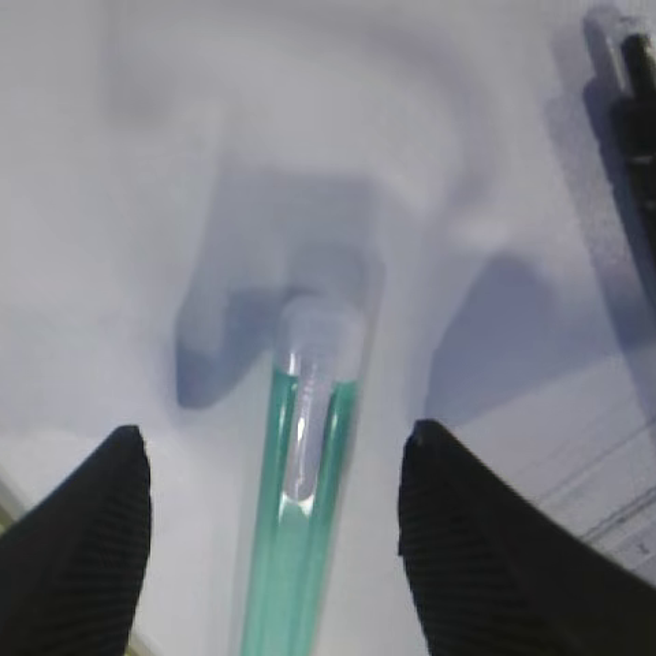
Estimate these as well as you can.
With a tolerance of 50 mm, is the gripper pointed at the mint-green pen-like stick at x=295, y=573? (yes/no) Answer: Yes
